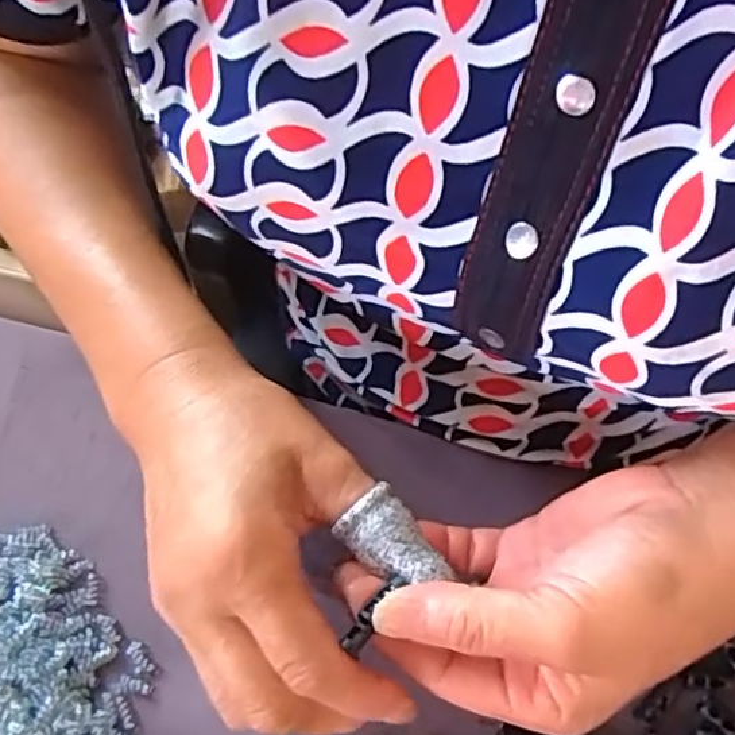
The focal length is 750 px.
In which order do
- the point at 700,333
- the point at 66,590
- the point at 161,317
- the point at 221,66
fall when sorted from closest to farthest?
the point at 700,333, the point at 221,66, the point at 161,317, the point at 66,590

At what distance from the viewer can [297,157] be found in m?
0.236

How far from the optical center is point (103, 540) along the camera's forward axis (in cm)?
33.3

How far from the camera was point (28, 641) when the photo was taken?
306 millimetres

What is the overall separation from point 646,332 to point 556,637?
0.091 meters

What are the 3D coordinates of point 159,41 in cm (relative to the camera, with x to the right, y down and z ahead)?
(-6.7, -10.5, 25.1)

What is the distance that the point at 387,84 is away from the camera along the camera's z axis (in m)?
0.220

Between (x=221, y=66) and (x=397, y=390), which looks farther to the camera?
(x=397, y=390)

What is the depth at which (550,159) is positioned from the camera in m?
0.208

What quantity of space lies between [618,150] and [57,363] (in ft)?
0.898

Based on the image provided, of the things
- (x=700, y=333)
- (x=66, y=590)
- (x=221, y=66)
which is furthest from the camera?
(x=66, y=590)

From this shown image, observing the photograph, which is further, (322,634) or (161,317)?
(161,317)

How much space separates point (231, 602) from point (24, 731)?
129mm

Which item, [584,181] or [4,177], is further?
[4,177]

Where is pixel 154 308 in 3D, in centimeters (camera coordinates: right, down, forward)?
(-7.9, -2.2, 28.3)

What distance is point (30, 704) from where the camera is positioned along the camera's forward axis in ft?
0.956

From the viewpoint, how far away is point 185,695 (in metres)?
0.303

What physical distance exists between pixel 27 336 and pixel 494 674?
26.7cm

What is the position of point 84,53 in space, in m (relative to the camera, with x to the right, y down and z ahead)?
(-0.123, -0.137, 0.340)

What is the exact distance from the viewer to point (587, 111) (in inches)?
7.73

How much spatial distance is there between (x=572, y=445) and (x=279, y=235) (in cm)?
14.7

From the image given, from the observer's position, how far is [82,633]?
31.0 centimetres

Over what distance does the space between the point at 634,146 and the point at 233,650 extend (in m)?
0.185
